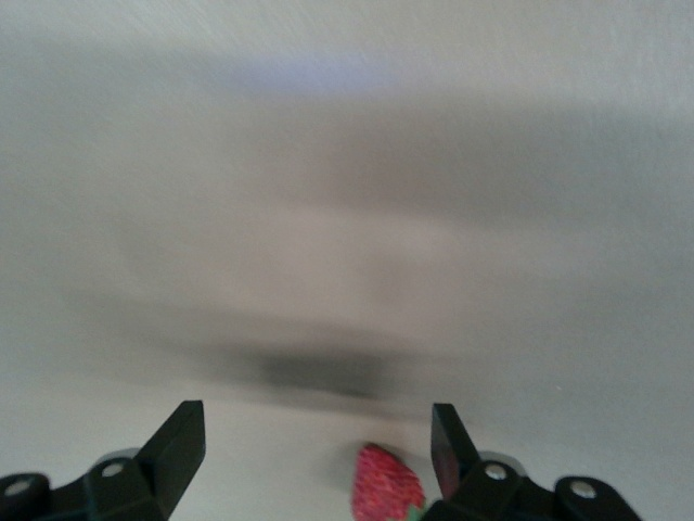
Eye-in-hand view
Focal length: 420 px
the depth at the spot at column 407, row 74?
12.5 centimetres
Distance of the spot at column 474, row 233 from the lens?
14.5 centimetres
The spot at column 81, row 159 and the spot at column 82, row 310: which one is nearer to the camera?
the spot at column 81, row 159
Ranking the spot at column 460, row 254 and the spot at column 128, row 465 by distance from the camera, which comes out farther?
the spot at column 460, row 254
